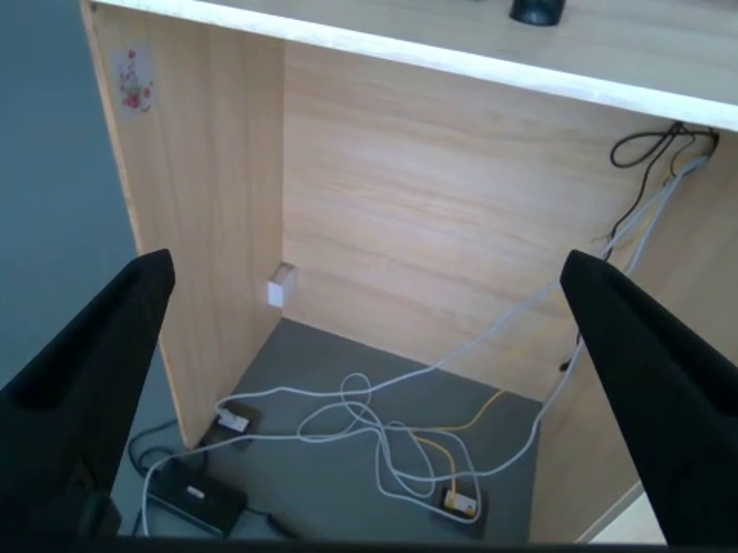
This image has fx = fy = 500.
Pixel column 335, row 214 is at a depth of 1143 millimeters.
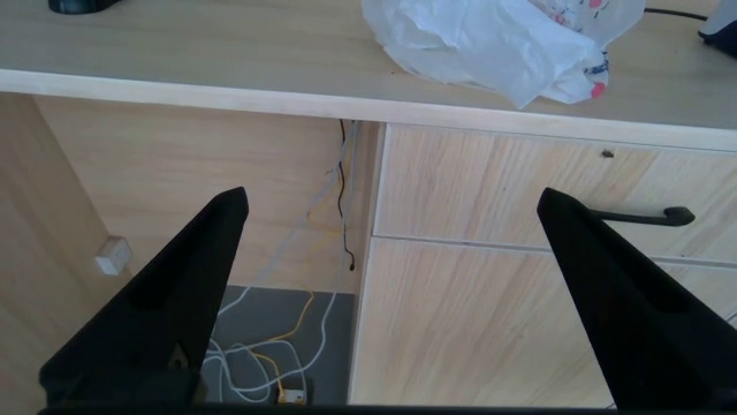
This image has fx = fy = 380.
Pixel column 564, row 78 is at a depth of 265 millimeters.
